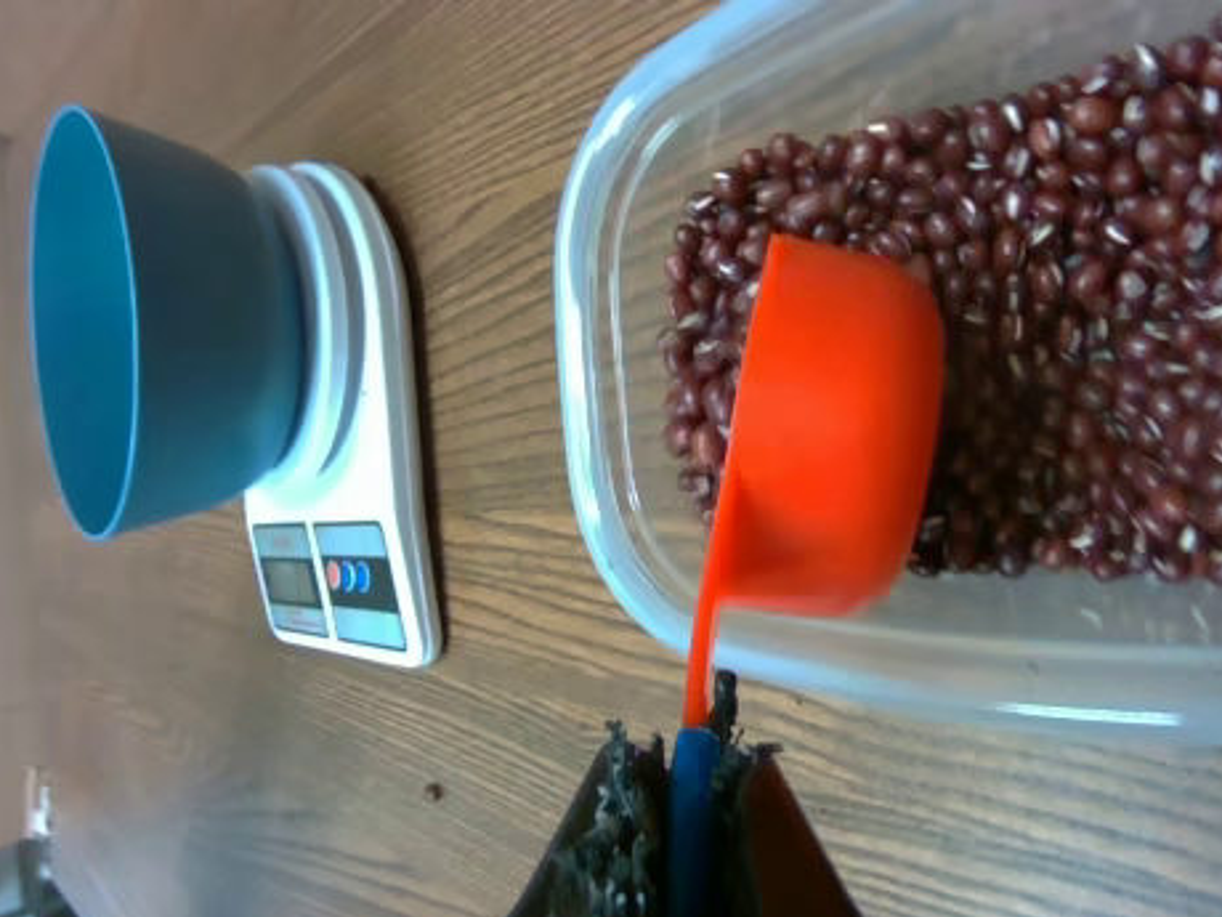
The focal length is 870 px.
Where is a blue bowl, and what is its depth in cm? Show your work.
Pixel: (168, 333)
Edges: (150, 134), (183, 513)
Size in pixels = sqrt((183 - 150)**2 + (513 - 134)**2) = 380 px
Actual size ~ 13.8 cm
Distance = focal length * actual size / size in pixels = 870 * 13.8 / 380 = 31.6 cm
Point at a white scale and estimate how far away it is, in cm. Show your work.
Pixel: (338, 535)
Edges: (302, 163), (352, 654)
Size in pixels = sqrt((352 - 302)**2 + (654 - 163)**2) = 494 px
Actual size ~ 21.3 cm
Distance = focal length * actual size / size in pixels = 870 * 21.3 / 494 = 37.5 cm
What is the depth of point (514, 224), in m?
0.312
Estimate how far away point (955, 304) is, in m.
0.166
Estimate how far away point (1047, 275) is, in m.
0.159
